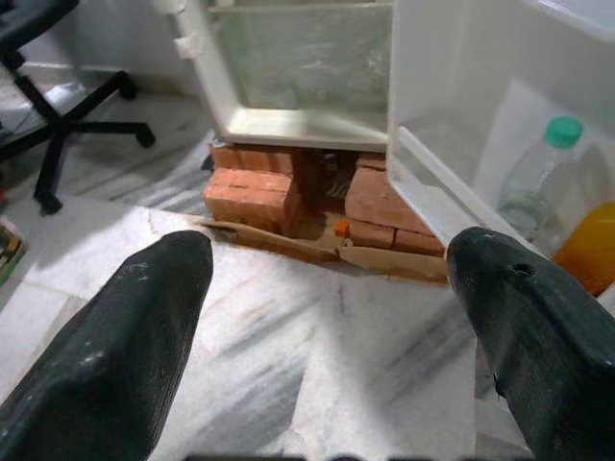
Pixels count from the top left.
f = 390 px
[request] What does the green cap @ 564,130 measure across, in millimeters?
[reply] 27 mm
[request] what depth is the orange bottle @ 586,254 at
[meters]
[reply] 0.385 m
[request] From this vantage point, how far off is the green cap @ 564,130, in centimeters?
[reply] 35.2 cm
